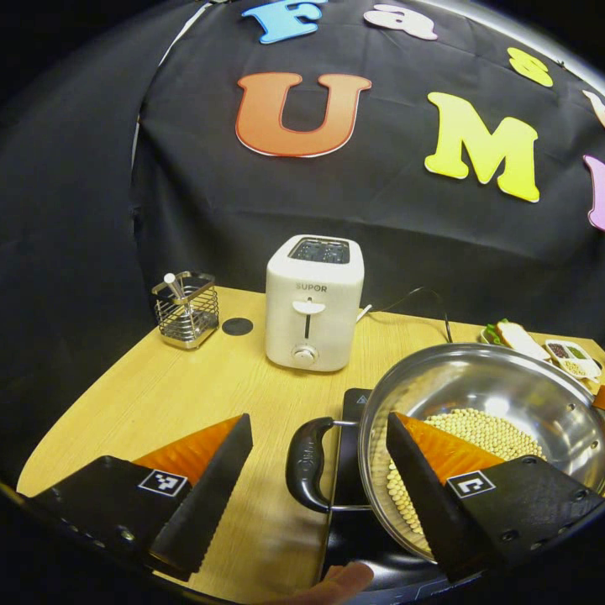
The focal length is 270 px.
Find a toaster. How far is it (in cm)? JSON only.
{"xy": [316, 265], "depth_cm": 30.3}
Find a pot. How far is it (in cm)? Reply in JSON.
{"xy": [461, 375], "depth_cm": 24.9}
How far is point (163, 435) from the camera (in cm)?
20.8
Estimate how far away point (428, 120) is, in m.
0.441
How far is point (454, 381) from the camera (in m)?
0.248
